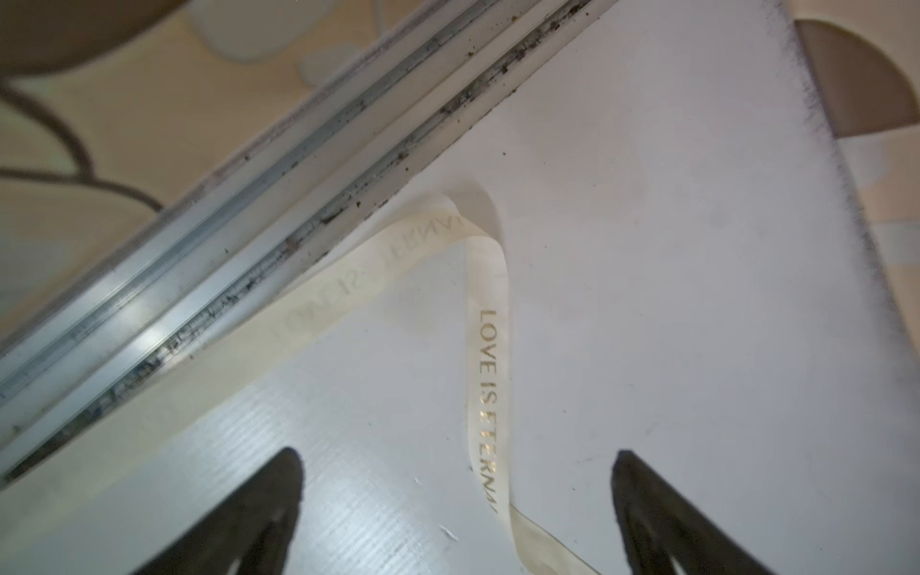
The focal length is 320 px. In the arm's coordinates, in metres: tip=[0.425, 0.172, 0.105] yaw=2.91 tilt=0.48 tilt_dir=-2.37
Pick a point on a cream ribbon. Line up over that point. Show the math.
Cream ribbon: pixel (129, 436)
Going straight down, the gripper lands at: (411, 371)
Error right in the image ≈ -0.134 m
Error up in the image ≈ -0.019 m
Image right, in the arm's axes = (cos(yaw), sin(yaw)) = (cos(2.91), sin(2.91)) = (-0.973, 0.230)
Image up, in the arm's axes = (-sin(yaw), cos(yaw)) = (-0.230, -0.973)
Move = error right * image right + error up * image up = -0.134 * (-0.973, 0.230) + (-0.019) * (-0.230, -0.973) = (0.135, -0.012) m
Target = tip + move = (0.425, 0.172) + (0.135, -0.012) = (0.560, 0.160) m
Distance to move = sqrt(0.135^2 + (-0.012)^2) = 0.136 m
Already lined up (within 0.02 m)? 0.136 >= 0.02, so no
